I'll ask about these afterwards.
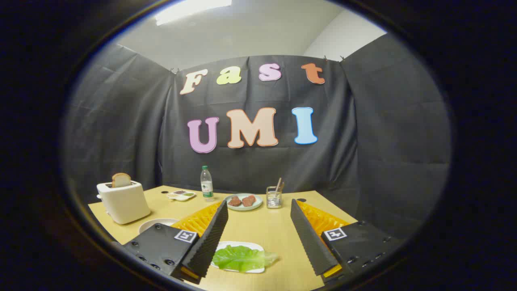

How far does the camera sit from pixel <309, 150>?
93.7cm

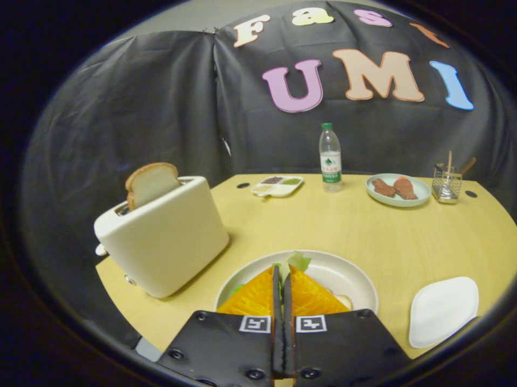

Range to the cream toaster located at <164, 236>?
22.4cm

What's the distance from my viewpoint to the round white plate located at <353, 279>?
19.2cm

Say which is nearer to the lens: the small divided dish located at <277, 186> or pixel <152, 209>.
Pixel <152, 209>

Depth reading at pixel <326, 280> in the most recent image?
21.5cm

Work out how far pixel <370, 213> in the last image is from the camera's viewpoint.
36.3cm

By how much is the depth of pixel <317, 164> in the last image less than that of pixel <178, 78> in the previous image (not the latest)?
23.9cm

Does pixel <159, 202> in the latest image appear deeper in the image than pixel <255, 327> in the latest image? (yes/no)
Yes

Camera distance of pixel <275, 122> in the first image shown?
97.8cm

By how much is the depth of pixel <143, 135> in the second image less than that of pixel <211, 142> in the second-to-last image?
37.9cm

